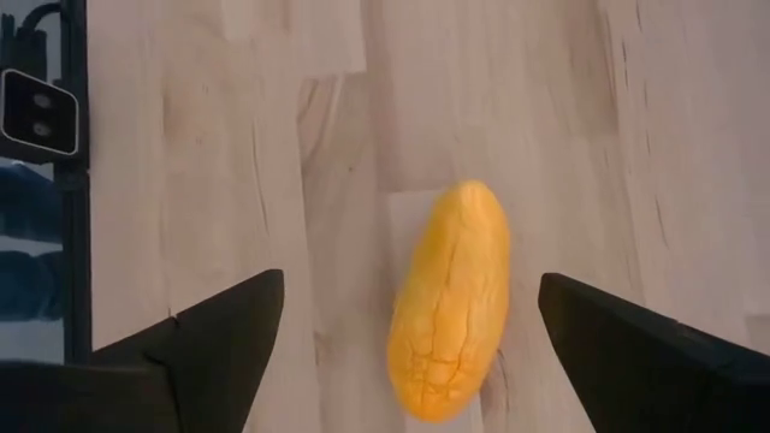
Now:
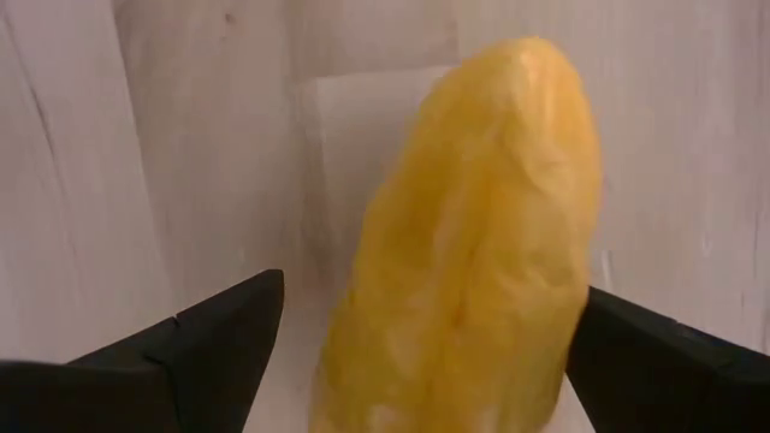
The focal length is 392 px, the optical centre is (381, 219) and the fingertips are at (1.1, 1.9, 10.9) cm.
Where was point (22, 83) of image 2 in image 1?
[257, 195]
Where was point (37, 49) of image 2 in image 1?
[266, 181]
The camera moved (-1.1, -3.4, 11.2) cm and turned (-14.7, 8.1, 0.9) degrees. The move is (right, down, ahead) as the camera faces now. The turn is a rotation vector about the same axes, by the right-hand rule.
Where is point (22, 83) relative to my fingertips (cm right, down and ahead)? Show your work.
Same point in image 1: (257, 195)
Lens distortion: small
Without the rotation = (257, 195) rotated by (14.7, -8.1, -0.9) degrees = (183, 88)
Disparity in x = 183 - 22 = 161 px
Pixels from centre = 183 - 381 = -198 px
Depth = (focal length * move right - pixels from centre * move ahead) / disparity = (392 * (-1.1) - (-198) * 11.2) / 161 = (-431.2 - (-2217.6)) / 161 = 1786.4 / 161 = 11.1 cm
Right of the camera = (x - centre x) * depth / focal length = (22 - 381) * 11.1 / 392 = -10.2 cm
Down from the camera = (y - centre y) * depth / focal length = (83 - 219) * 11.1 / 392 = -3.9 cm
Offset = (right, down, depth) - fingertips = (-10.2, -3.9, 11.1) - (1.1, 1.9, 10.9) = (-11.3, -5.8, 0.2) cm
If I closed now, would that point be between the fingertips? no
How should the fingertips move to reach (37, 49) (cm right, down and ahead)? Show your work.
Same point in image 1: (266, 181)
Lens distortion: small
Without the rotation = (266, 181) rotated by (14.7, -8.1, -0.9) degrees = (191, 72)
Disparity in x = 191 - 37 = 154 px
Pixels from centre = 191 - 381 = -190 px
Depth = (focal length * move right - pixels from centre * move ahead) / disparity = (392 * (-1.1) - (-190) * 11.2) / 154 = (-431.2 - (-2128)) / 154 = 1696.8 / 154 = 11.0 cm
Right of the camera = (x - centre x) * depth / focal length = (37 - 381) * 11.0 / 392 = -9.7 cm
Down from the camera = (y - centre y) * depth / focal length = (49 - 219) * 11.0 / 392 = -4.8 cm
Offset = (right, down, depth) - fingertips = (-9.7, -4.8, 11.0) - (1.1, 1.9, 10.9) = (-10.8, -6.7, 0.1) cm
If I closed now, would that point be between the fingertips? no
